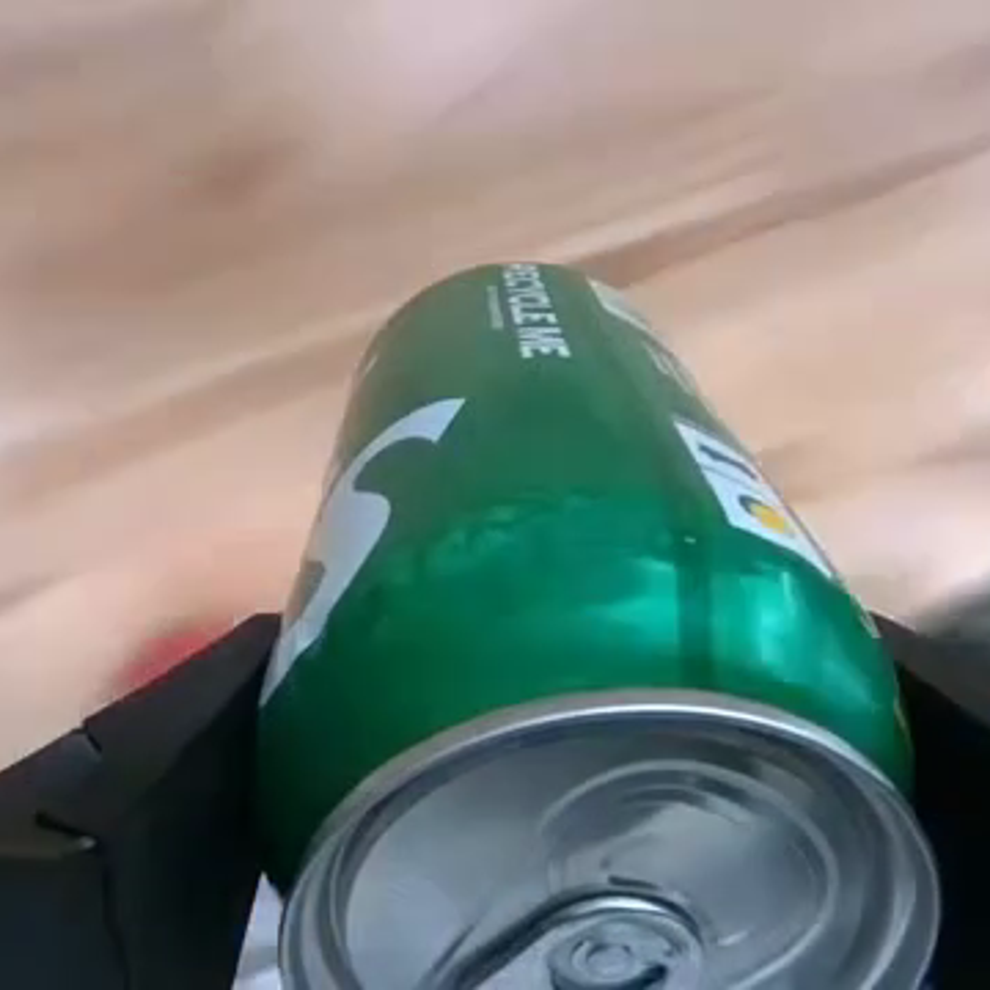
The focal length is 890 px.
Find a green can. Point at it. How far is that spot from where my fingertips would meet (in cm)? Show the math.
Where the fingertips would meet: at (563, 658), depth: about 11.0 cm
Green can: at (581, 746), depth: about 6.9 cm
Forward = object depth - fingertip depth = 6.9 - 11.0 = -4.1 cm
Right of the fingertips: about -0.2 cm
Down from the fingertips: about 0.0 cm
Distance = sqrt(forward^2 + right^2 + down^2) = sqrt((-4.1)^2 + (-0.2)^2 + 0.0^2) = 4.1 cm
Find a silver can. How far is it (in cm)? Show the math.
Location: (620, 840)
Opposite edges: (314, 840), (922, 840)
Size in the image = 922 - 314 = 608 px
True size: about 4.9 cm
Depth = focal length * true size / size in the image = 890 * 4.9 / 608 = 7.2 cm
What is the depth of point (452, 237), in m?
0.260
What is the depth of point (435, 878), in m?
0.075
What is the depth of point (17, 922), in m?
0.052
